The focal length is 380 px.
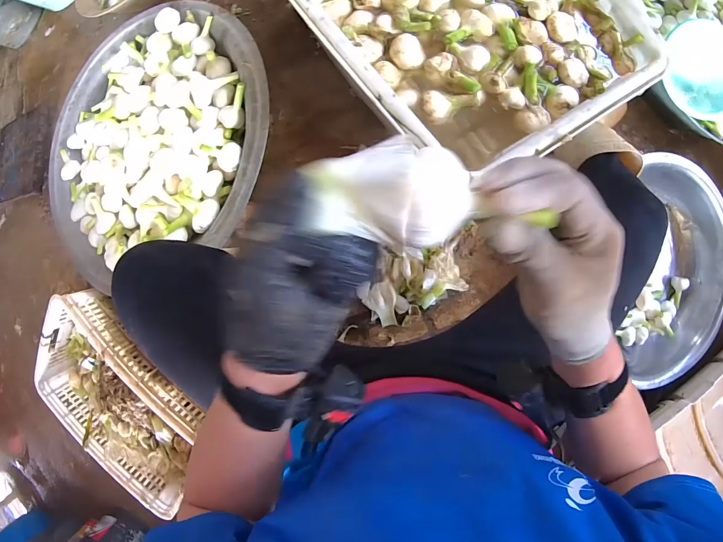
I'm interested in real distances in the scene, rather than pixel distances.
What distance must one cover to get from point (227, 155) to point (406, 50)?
398 mm

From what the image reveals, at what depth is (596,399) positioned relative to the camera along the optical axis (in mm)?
234

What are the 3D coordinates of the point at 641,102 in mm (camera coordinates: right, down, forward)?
(702, -446, 690)

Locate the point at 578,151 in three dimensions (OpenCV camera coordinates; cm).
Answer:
(39.5, -22.6, 58.4)

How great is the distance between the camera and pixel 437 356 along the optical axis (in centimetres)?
43.0

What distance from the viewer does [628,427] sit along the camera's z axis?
9.38 inches

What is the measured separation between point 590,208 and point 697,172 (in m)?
0.801

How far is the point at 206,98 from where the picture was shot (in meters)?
0.658

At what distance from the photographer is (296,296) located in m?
0.204

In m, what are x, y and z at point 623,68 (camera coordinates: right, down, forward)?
(0.444, -0.363, 0.464)

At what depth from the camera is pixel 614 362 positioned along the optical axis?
0.229m

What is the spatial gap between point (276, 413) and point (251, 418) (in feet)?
0.062

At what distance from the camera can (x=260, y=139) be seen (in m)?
0.646

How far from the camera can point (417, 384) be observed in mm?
370

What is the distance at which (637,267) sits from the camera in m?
0.372

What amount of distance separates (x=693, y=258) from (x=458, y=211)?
3.327 ft
